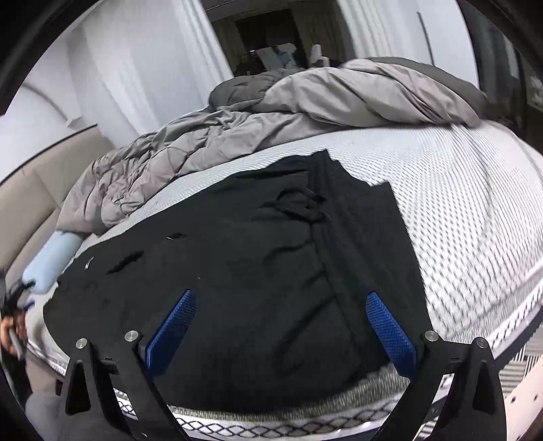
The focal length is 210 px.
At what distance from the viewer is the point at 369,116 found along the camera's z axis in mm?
474

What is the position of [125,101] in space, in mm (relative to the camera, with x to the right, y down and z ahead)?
(-1621, -1391, 1427)

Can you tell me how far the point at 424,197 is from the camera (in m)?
0.235

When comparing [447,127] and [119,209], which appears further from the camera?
[119,209]

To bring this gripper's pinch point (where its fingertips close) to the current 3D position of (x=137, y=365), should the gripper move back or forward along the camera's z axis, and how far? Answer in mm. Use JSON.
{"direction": "back", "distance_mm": 79}

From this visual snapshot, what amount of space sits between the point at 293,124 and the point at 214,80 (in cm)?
154.7

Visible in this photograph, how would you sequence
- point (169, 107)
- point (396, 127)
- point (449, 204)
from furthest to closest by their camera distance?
point (169, 107) → point (396, 127) → point (449, 204)

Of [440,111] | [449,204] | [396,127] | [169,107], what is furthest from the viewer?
[169,107]

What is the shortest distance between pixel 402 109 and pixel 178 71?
206.5cm

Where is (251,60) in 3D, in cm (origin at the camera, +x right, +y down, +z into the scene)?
(-49.4, -299.1, 271.2)

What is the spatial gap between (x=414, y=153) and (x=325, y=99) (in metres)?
0.320

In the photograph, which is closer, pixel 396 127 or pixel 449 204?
pixel 449 204

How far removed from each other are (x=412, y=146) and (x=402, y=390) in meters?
0.428

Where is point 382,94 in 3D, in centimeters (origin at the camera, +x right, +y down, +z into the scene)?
(25.7, -35.4, 40.4)

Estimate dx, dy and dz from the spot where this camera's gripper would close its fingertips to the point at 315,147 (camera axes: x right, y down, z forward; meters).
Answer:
(0.086, -0.254, 0.368)

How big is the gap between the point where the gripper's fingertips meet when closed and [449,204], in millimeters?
241

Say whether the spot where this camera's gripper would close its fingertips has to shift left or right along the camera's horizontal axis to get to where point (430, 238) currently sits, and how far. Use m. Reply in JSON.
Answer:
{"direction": "right", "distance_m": 0.159}

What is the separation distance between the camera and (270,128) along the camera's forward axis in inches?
24.90

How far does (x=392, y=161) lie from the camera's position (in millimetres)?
326

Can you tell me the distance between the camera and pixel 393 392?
0.124 metres

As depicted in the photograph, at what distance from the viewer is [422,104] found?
35.6cm

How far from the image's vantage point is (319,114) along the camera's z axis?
0.540m

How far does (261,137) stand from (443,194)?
577 mm

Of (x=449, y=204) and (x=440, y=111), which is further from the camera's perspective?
(x=440, y=111)

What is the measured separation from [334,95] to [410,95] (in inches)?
8.46

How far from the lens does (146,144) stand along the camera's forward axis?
940mm

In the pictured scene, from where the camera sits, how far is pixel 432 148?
32.0cm
